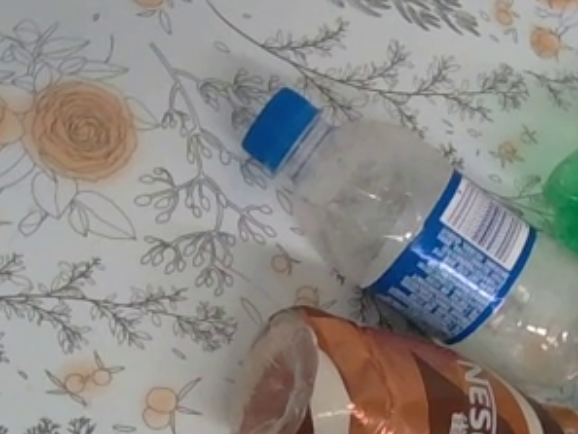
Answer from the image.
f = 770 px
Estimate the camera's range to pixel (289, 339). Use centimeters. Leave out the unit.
25.1
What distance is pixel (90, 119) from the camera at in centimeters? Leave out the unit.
29.7
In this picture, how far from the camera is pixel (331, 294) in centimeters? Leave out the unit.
31.2
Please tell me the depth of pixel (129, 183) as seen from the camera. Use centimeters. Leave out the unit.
29.5
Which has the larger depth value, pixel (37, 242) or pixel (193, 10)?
pixel (193, 10)
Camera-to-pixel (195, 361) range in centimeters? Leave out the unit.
28.5
